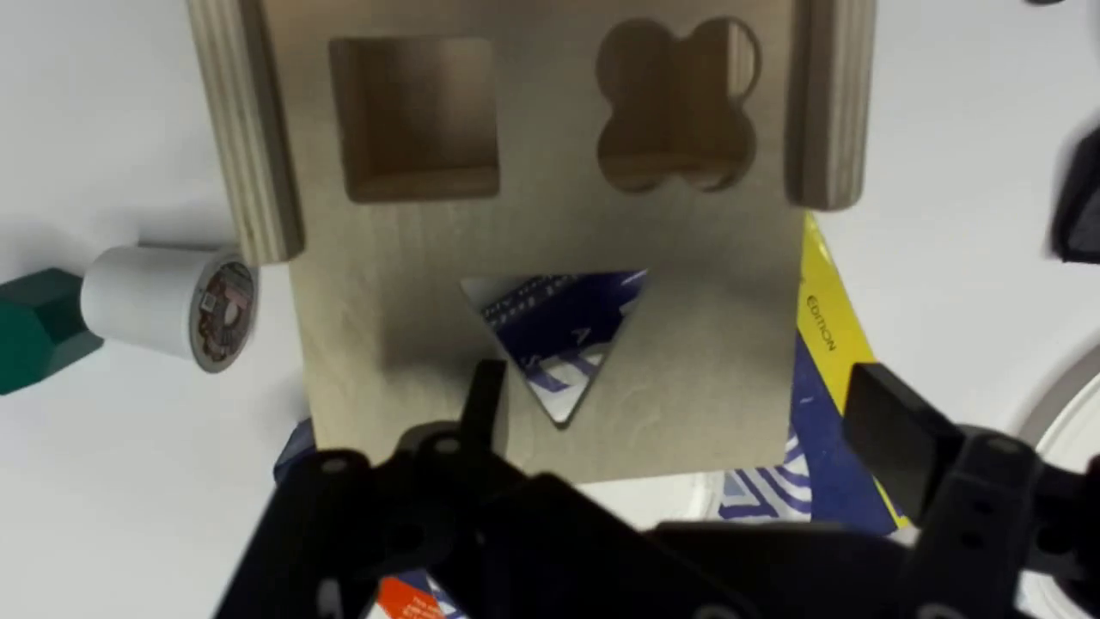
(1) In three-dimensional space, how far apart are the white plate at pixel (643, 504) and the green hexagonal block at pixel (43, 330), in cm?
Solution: Approximately 24.3 centimeters.
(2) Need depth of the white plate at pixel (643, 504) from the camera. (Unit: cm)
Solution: Approximately 27.5 centimeters.
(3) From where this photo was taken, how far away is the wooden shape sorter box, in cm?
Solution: Approximately 16.0 centimeters.
